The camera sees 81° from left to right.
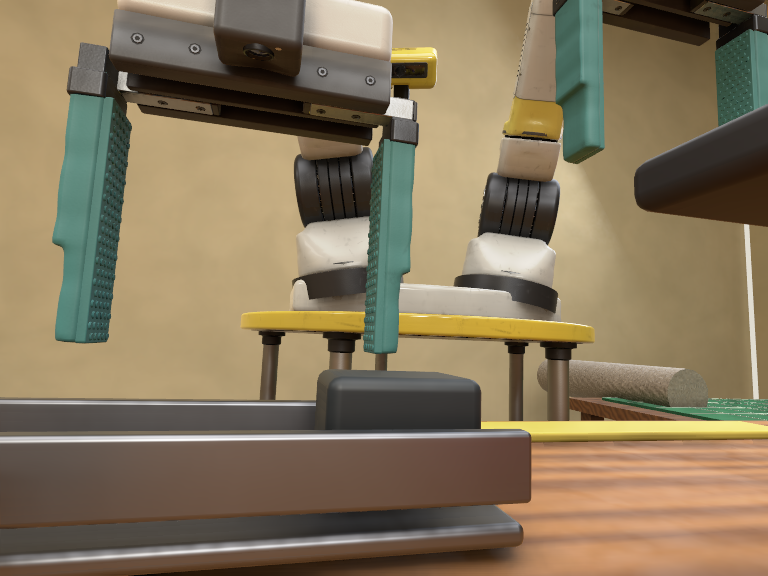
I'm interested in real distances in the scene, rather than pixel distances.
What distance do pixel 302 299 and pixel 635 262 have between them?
2762 mm

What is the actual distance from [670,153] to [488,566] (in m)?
0.15

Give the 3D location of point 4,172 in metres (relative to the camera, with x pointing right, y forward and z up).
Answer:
(-1.713, 2.026, 0.521)

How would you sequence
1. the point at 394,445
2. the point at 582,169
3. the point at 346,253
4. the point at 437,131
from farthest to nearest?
the point at 582,169
the point at 437,131
the point at 346,253
the point at 394,445

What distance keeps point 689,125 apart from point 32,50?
3.82 meters

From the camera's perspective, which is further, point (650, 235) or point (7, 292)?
point (650, 235)

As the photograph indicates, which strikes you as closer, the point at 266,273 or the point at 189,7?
the point at 189,7

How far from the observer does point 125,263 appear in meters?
2.11

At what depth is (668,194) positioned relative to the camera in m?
0.14

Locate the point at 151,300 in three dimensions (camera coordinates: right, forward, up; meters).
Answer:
(-1.096, 2.116, -0.059)

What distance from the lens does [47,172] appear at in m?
2.07

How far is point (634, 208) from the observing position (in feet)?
9.34

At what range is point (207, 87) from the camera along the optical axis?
199 mm

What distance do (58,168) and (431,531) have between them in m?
2.54

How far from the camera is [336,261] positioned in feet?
2.04

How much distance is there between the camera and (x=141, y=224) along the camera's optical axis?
214.0cm

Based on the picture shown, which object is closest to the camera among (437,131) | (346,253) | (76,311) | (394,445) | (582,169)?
(394,445)

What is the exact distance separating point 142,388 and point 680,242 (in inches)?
127.40

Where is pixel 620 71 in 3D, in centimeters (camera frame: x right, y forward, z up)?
(154.6, 293.4, 141.5)

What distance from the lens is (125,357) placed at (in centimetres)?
206.5

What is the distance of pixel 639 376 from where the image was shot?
170.8 cm

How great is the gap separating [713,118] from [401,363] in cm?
277.0
